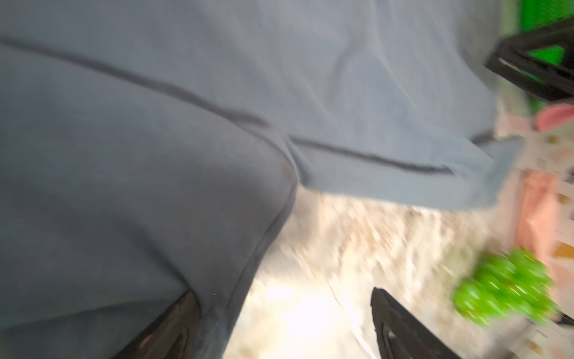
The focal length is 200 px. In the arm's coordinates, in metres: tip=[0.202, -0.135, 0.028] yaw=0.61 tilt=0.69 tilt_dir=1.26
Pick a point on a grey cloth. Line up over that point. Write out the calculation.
Grey cloth: pixel (174, 109)
Spot straight below the gripper: (259, 282)
Offset right in the image ≈ -0.040 m
Offset up in the image ≈ 0.083 m
Image right, in the arm's axes = (cos(yaw), sin(yaw)) = (cos(0.61), sin(0.61)) = (0.820, 0.573)
Image up, in the arm's axes = (-sin(yaw), cos(yaw)) = (-0.573, 0.820)
Move = offset right * image right + offset up * image up = -0.040 * (0.820, 0.573) + 0.083 * (-0.573, 0.820) = (-0.080, 0.045) m
New position = tip + move = (0.202, -0.135) + (-0.080, 0.045) = (0.122, -0.090) m
Distance to move = sqrt((-0.080)^2 + 0.045^2) = 0.092 m
Lined up before the move (within 0.02 m)? 0.092 >= 0.02, so no
